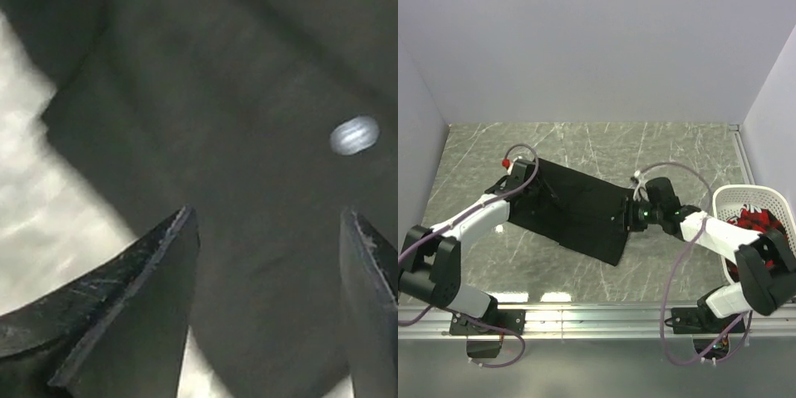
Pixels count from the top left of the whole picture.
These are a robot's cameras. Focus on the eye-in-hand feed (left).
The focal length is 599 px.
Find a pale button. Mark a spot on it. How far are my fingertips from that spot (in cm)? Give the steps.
Where the fingertips would meet: at (265, 226), depth ≈ 14.9 cm
Pale button: at (354, 134), depth ≈ 21.9 cm
Forward = object depth - fingertip depth = 21.9 - 14.9 = 7.0 cm
Right of the fingertips ≈ 3.0 cm
Down from the fingertips ≈ -2.5 cm
Straight-line distance = sqrt(forward^2 + right^2 + down^2) = sqrt(7.0^2 + 3.0^2 + (-2.5)^2) = 8.0 cm
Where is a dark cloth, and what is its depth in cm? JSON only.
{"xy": [291, 18], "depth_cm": 23.0}
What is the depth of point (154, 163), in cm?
28.2
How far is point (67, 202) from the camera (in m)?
0.34
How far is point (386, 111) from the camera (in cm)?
21.3
